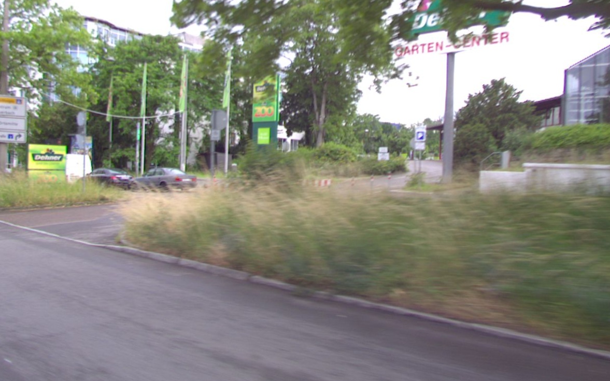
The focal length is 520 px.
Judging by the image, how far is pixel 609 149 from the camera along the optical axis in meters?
21.7

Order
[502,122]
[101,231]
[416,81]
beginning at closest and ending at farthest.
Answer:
[416,81] → [101,231] → [502,122]

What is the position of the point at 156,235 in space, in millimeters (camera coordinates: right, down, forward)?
(-2720, 793, 9523)

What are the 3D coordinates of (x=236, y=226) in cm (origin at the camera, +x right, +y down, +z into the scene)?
(-102, 51, 774)

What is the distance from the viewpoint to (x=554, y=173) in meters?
20.2

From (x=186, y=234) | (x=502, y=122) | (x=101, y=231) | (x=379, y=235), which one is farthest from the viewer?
(x=502, y=122)

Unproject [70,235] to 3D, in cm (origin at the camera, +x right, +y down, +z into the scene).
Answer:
(-583, 108, 1296)

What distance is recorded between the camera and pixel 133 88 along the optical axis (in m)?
42.1

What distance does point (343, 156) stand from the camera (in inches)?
1573

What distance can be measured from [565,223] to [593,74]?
22.8 meters

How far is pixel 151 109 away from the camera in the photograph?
43.7 m

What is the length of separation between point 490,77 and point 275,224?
30418 mm

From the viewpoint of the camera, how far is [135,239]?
10.5 m

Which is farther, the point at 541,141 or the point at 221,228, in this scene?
the point at 541,141

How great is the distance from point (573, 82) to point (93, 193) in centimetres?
2378

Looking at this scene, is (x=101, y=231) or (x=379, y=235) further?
(x=101, y=231)

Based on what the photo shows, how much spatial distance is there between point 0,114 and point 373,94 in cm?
3665

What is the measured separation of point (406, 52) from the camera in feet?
34.1

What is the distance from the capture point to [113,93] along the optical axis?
41.3 meters

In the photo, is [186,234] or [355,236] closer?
[355,236]

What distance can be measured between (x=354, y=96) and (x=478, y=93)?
19290mm

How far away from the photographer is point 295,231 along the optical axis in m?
7.26

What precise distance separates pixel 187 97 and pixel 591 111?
32.0 metres
